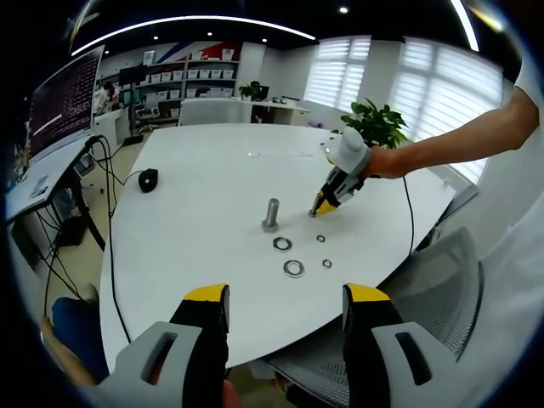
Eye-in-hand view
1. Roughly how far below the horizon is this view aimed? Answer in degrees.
36
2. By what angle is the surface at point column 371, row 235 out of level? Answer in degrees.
0
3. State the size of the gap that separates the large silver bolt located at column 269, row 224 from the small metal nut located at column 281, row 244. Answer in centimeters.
1.6
